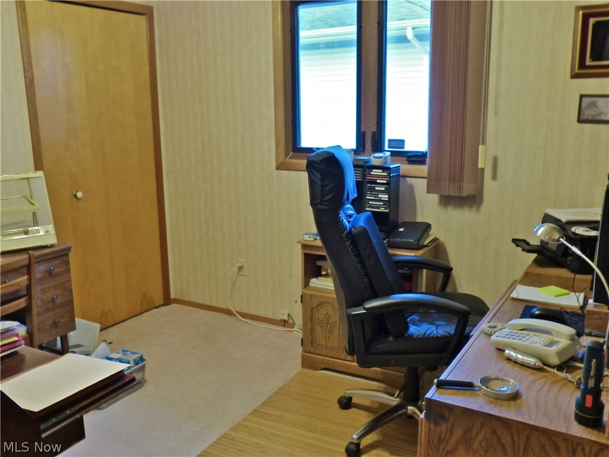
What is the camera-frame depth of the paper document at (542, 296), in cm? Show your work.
Edge pixels: (514, 289), (584, 300)
Actual size across the view ≈ 24.8 cm
Apparent size = √((584 - 514)² + (300 - 289)²) = 71 px
Focal length ≈ 560 px
Distance = focal length × actual size / apparent size = 560 × 24.8 / 71 = 195.6 cm
